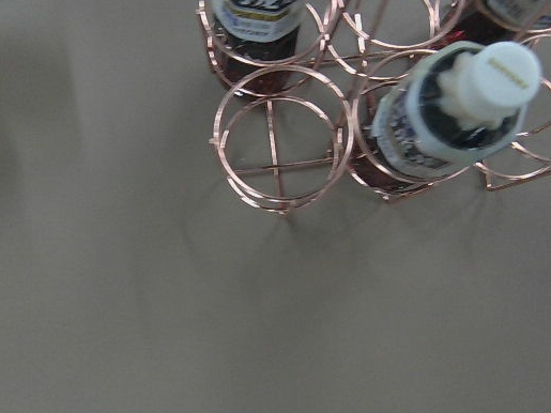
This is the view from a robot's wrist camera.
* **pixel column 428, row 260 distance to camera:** 41.5 cm.
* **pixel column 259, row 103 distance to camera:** 41.0 cm.
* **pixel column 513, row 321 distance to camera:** 41.1 cm.
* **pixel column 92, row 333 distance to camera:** 39.7 cm.
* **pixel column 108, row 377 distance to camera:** 39.4 cm.
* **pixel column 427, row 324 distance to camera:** 40.8 cm.
